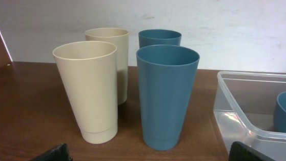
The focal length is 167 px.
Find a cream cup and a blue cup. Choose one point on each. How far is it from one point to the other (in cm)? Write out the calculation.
Cream cup: pixel (90, 92), depth ≈ 24.1 cm
Blue cup: pixel (166, 95), depth ≈ 22.6 cm
Gap across the image ≈ 10.9 cm
Depth gap = 24.1 − 22.6 = 1.5 cm
Distance = √(gap across the image² + depth gap²) = √(10.9² + 1.5²) = 11.0 cm
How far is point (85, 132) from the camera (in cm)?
29.6
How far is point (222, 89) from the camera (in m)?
0.306
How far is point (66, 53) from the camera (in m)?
0.258
